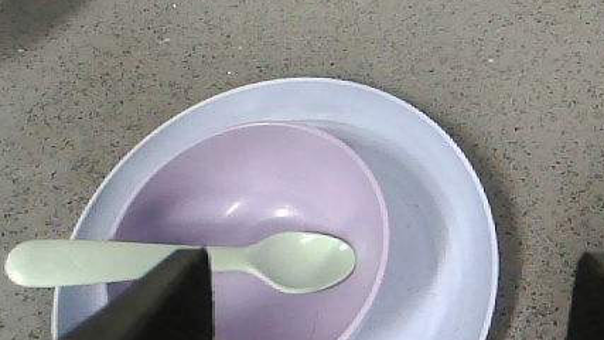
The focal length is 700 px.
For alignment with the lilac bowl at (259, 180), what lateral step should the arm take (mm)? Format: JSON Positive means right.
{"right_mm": -72}
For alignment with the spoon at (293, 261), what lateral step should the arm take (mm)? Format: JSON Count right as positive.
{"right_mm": -51}
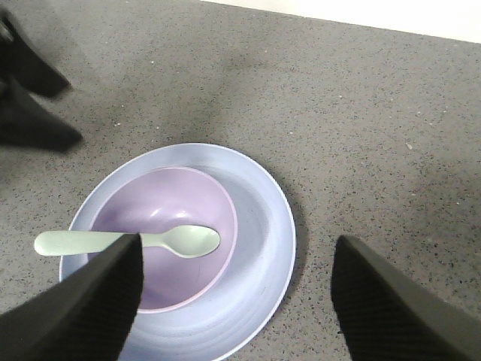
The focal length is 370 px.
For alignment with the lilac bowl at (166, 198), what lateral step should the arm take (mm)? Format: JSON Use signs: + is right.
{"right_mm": -74}
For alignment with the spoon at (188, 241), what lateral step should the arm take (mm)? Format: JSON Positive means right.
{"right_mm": -49}
